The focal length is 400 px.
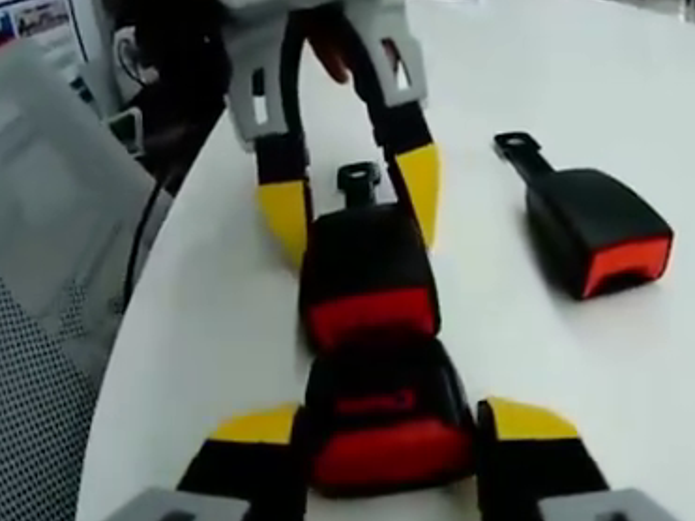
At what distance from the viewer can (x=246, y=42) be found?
16.3 cm

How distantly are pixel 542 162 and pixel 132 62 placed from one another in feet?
4.605

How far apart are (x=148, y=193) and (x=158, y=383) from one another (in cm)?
18.2

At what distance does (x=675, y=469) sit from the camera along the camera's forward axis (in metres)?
0.083

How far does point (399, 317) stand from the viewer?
13.6 centimetres

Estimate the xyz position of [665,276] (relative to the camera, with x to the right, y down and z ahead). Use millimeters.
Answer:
(148, 11, 141)

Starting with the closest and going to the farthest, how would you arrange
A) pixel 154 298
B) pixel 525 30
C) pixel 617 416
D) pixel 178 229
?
pixel 617 416, pixel 154 298, pixel 178 229, pixel 525 30

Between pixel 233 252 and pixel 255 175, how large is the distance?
9.2 centimetres

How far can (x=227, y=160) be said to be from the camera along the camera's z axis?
0.325 meters

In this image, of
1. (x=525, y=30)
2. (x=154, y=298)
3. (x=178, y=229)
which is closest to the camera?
(x=154, y=298)

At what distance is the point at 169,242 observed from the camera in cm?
24.6

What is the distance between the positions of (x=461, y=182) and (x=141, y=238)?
8.74 inches

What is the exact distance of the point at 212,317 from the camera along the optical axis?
0.185 m

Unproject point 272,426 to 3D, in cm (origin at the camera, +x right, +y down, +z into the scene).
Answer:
(-2.0, 4.3, 9.4)

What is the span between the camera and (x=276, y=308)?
0.183m

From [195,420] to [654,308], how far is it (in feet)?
0.648

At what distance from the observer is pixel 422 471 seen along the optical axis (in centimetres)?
10.1

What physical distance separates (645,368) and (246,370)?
16.0cm

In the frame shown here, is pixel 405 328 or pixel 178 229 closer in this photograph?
pixel 405 328

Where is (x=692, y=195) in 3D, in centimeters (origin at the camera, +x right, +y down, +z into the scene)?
(21.2, -3.6, 17.3)

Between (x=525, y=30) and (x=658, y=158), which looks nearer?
(x=658, y=158)

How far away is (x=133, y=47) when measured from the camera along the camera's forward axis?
105.1cm
